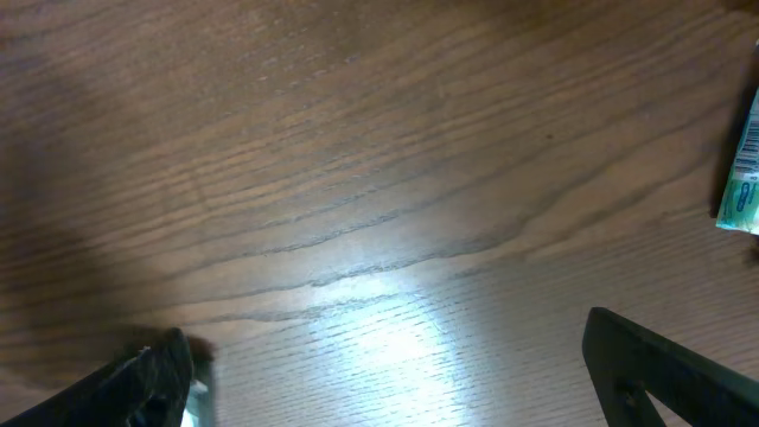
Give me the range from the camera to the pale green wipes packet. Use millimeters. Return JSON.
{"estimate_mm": 198}

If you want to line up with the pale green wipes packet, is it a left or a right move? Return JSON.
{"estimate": "right"}

